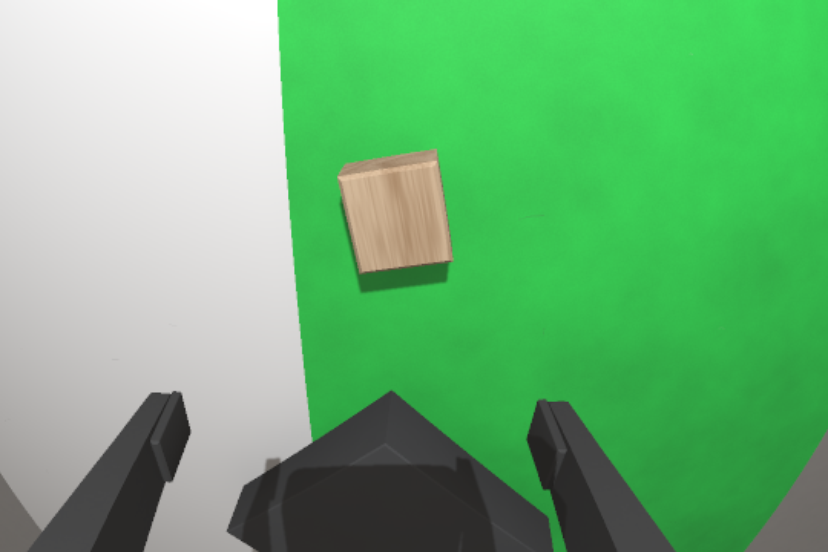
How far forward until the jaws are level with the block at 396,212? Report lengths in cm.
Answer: around 10.0 centimetres
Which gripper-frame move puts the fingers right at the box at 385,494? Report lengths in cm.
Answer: 1.1 centimetres to the right, 12.9 centimetres down, 8.5 centimetres forward
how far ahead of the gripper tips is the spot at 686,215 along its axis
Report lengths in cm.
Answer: around 10.8 centimetres
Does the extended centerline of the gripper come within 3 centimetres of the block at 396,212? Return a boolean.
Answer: true
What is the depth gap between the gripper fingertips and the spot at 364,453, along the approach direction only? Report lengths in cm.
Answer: around 8.9 centimetres
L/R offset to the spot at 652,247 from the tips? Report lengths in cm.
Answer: 12.5 centimetres to the right
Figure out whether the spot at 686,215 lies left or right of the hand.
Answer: right
